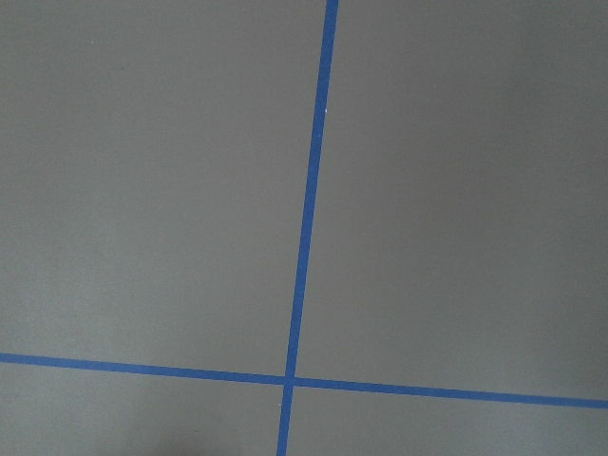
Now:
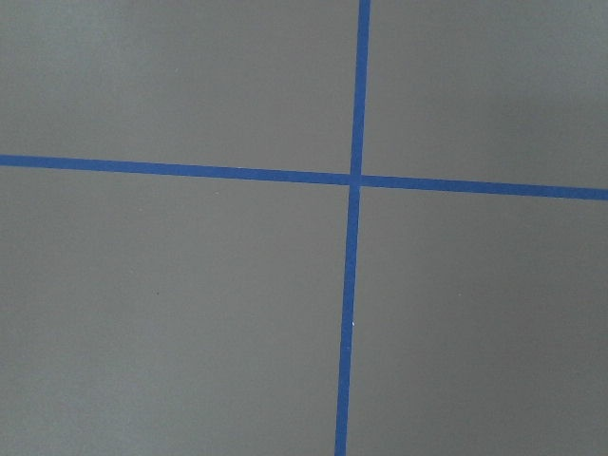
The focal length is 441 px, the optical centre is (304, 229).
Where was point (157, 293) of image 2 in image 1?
[121, 69]
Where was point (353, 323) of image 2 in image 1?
[325, 112]
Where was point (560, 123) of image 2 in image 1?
out of view
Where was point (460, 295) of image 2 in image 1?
[434, 88]
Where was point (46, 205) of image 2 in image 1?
out of view
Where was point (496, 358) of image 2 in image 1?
[461, 154]
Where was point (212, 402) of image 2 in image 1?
[181, 186]
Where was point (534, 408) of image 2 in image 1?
[490, 204]
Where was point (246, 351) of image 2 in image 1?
[216, 137]
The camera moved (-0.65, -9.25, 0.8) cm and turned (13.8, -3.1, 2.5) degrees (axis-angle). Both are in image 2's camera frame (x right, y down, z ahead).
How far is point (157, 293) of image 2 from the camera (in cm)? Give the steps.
In image 1: (121, 69)
Lens distortion: small
Without the rotation = (121, 69) rotated by (-13.8, 3.1, -2.5) degrees = (153, 190)
Disparity in y = 190 − 293 = -103 px
Pixels from centre = 190 − 229 = -39 px
Depth = (focal length × move down − pixels from centre × move ahead) ÷ disparity = (441 × (-9.25) − (-39) × 0.8) ÷ (-103) = (-4079.25 − (-31.2)) ÷ (-103) = -4048.05 ÷ (-103) = 39.3 cm
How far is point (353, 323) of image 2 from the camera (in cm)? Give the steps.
In image 1: (325, 112)
Lens distortion: small
Without the rotation = (325, 112) rotated by (-13.8, 3.1, -2.5) degrees = (345, 219)
Disparity in y = 219 − 323 = -104 px
Pixels from centre = 219 − 229 = -10 px
Depth = (focal length × move down − pixels from centre × move ahead) ÷ disparity = (441 × (-9.25) − (-10) × 0.8) ÷ (-104) = (-4079.25 − (-8)) ÷ (-104) = -4071.25 ÷ (-104) = 39.1 cm
